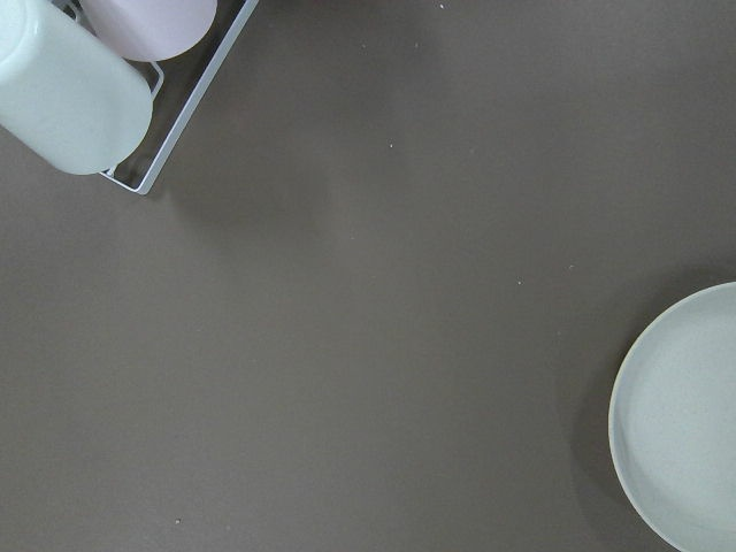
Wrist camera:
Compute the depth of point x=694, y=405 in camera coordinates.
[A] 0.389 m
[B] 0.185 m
A
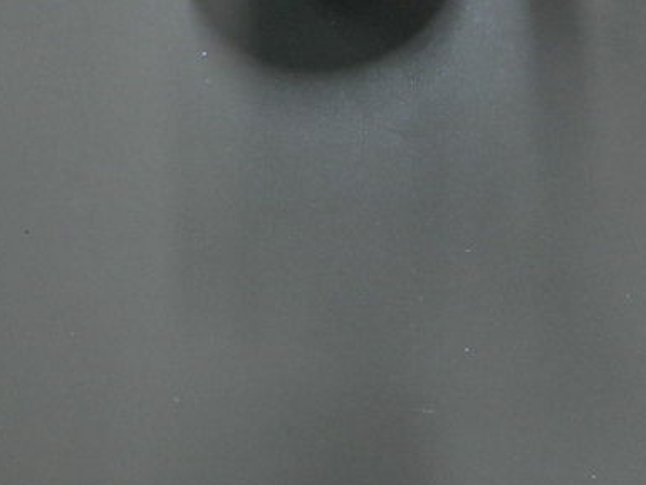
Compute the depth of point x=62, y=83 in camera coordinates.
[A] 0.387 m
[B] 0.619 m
A
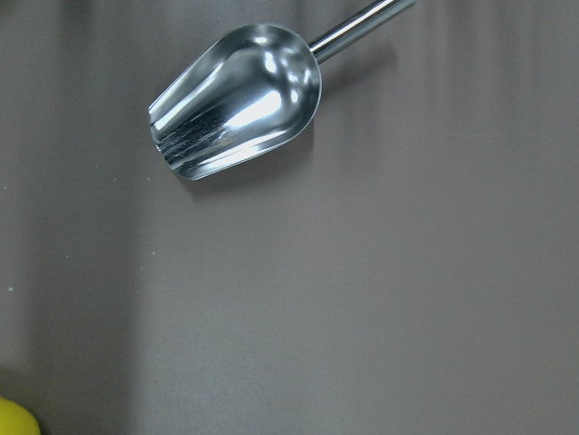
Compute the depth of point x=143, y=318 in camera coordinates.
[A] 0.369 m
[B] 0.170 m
A
